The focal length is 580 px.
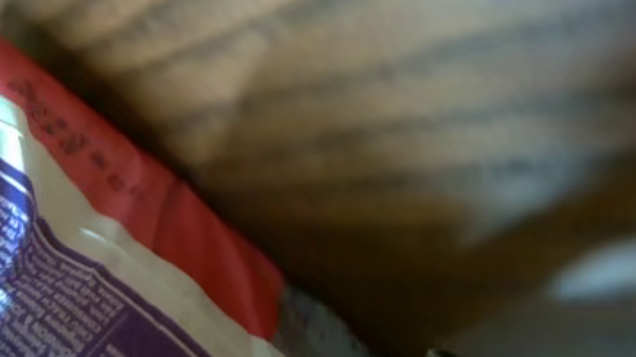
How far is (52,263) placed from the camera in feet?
0.275

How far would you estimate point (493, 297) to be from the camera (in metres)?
0.097

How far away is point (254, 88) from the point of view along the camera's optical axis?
97mm

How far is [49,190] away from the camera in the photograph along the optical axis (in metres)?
0.089

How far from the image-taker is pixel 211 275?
9.5 centimetres

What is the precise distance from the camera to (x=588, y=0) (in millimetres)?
73

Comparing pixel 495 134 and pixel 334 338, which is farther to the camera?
pixel 334 338

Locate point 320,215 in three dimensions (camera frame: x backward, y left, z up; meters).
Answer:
(-0.104, 0.000, -0.006)

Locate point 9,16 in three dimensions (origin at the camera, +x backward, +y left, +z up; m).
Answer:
(-0.115, 0.066, 0.035)

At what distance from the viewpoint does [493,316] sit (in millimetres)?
99

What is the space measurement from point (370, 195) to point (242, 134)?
0.081 ft

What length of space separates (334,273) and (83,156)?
50 millimetres

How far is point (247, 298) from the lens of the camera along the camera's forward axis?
0.096 metres

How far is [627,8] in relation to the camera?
71 mm

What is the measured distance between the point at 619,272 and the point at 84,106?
91 mm

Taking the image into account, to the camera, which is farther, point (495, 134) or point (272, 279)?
point (272, 279)

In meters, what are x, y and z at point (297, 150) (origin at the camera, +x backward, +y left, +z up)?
(-0.100, 0.004, 0.005)

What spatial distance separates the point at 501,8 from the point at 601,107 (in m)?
0.017

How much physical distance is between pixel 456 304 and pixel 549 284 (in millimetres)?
15
